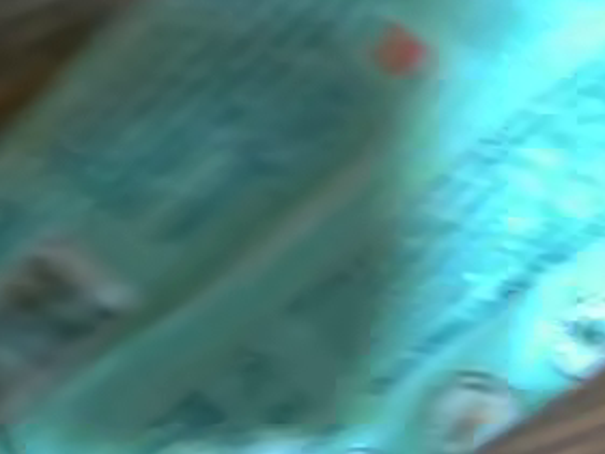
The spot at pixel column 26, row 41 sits 3.7 inches from the camera.
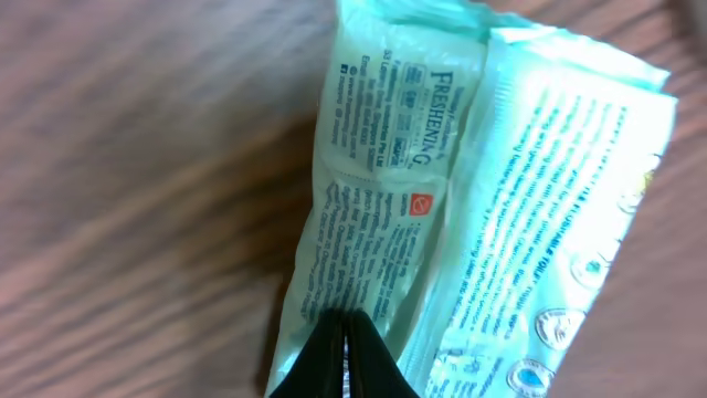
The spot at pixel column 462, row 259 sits 3.9 inches from the camera.
